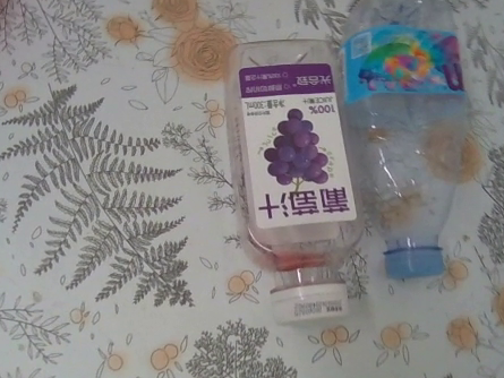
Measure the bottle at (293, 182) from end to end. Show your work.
True span ~ 15.6 cm
Edges: (272, 40), (314, 318)
Apparent span = sqrt((314 - 272)**2 + (318 - 40)**2) = 281 px
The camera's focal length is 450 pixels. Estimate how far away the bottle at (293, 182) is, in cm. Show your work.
Distance from the camera = focal length * true span / apparent span = 450 * 15.6 / 281 = 25.0 cm
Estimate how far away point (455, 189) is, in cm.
28.6
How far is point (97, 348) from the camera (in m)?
0.246
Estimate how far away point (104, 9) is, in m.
0.291
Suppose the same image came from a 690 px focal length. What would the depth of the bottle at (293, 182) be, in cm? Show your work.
Distance from the camera = focal length * true span / apparent span = 690 * 15.6 / 281 = 38.3 cm
